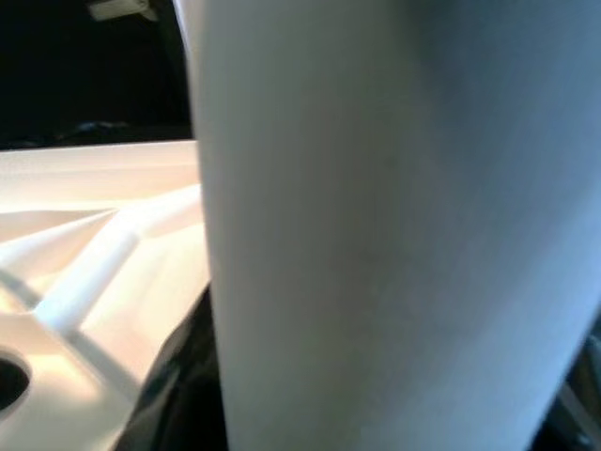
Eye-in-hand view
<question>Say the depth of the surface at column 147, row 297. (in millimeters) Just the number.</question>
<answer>213</answer>
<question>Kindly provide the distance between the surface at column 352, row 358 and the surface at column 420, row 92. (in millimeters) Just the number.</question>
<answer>37</answer>
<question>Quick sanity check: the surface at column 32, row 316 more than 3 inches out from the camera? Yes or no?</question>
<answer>yes</answer>
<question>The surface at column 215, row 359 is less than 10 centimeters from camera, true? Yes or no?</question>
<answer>yes</answer>
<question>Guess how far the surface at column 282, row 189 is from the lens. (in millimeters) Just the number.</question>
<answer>49</answer>
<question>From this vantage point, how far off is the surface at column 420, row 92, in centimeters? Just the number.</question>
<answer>4.3</answer>
